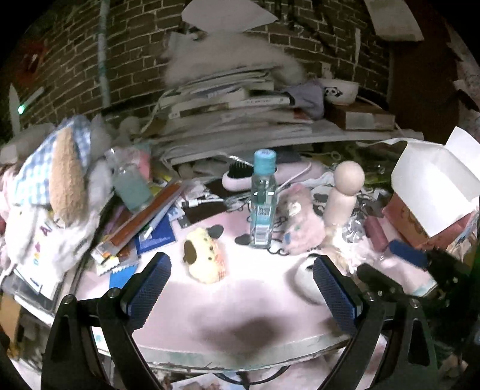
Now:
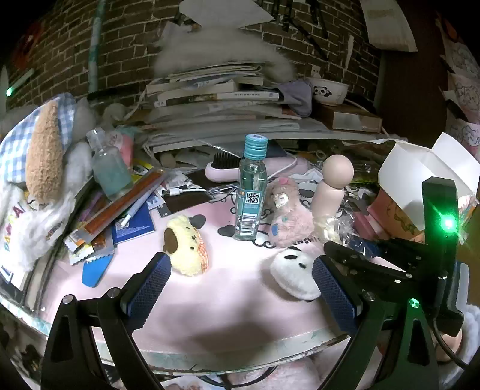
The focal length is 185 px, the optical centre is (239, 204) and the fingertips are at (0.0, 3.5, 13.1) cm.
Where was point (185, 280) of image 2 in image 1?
[203, 287]
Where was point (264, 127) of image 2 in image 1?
[277, 134]
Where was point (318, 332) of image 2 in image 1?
[326, 336]
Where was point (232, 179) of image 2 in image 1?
[248, 188]
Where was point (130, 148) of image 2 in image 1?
[148, 163]
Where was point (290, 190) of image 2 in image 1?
[302, 198]
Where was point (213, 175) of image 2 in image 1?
[229, 184]
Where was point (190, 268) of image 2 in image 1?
[208, 277]
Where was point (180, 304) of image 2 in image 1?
[197, 308]
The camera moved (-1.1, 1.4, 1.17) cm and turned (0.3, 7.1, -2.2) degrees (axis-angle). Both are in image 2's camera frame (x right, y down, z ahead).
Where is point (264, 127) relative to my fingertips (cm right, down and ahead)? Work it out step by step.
In image 1: (277, 134)
Lens distortion: too large to triangulate
Estimated depth ≈ 31.1 cm
Right of the camera ≈ 4.5 cm
Down from the camera ≈ -13.9 cm
Offset = (right, down, depth) - fingertips = (4.5, -13.9, 31.1) - (0.0, 3.5, 13.1) = (4.5, -17.4, 18.0) cm
Would the fingertips close on that exact spot? no
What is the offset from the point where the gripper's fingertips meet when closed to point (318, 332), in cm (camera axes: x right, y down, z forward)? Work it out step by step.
In image 1: (326, 336)
Lens distortion: too large to triangulate
Estimated depth ≈ 12.8 cm
Right of the camera ≈ 7.3 cm
Down from the camera ≈ 11.8 cm
Offset = (right, down, depth) - fingertips = (7.3, 11.8, 12.8) - (0.0, 3.5, 13.1) = (7.3, 8.3, -0.3) cm
Would the fingertips close on that exact spot? no
